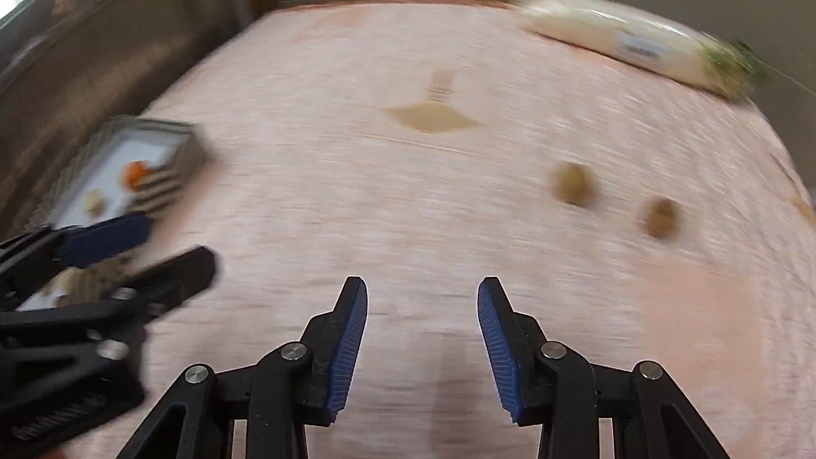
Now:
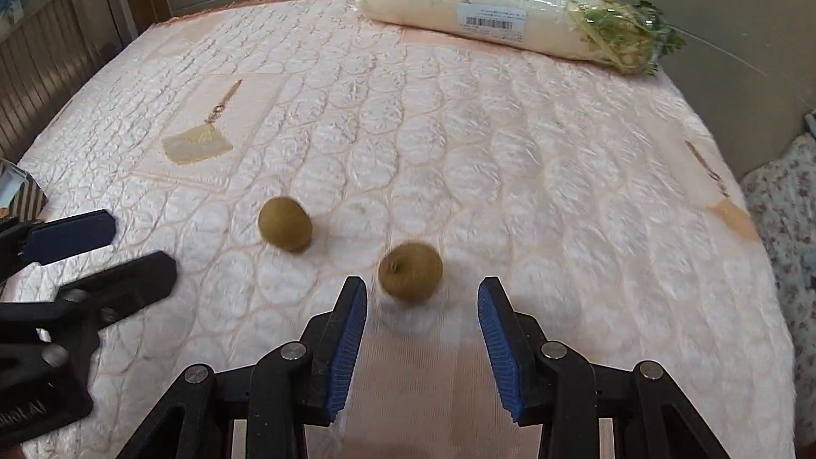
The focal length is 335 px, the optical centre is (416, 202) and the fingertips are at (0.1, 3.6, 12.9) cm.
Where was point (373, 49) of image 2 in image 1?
[553, 59]
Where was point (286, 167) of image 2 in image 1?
[543, 145]
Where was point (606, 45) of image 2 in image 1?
[720, 78]
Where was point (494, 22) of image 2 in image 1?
[643, 51]
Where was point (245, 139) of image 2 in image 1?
[490, 119]
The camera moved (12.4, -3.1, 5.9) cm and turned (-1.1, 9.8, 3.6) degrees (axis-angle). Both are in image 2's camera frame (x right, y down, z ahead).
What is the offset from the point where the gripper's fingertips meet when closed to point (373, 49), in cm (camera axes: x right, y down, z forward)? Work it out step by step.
Match in image 1: (553, 59)
Lens distortion: too large to triangulate
Depth: about 28.0 cm
Right of the camera: about -3.9 cm
Down from the camera: about -14.0 cm
From the fingertips = (right, down, depth) - fingertips = (-3.9, -14.0, 28.0) - (0.1, 3.6, 12.9) = (-4.0, -17.6, 15.1) cm
Between the fingers? no
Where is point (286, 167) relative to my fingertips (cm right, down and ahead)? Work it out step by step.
Match in image 1: (543, 145)
Lens distortion: too large to triangulate
Depth: about 18.5 cm
Right of the camera: about -7.6 cm
Down from the camera: about -2.1 cm
From the fingertips = (right, down, depth) - fingertips = (-7.6, -2.1, 18.5) - (0.1, 3.6, 12.9) = (-7.7, -5.7, 5.6) cm
Between the fingers? no
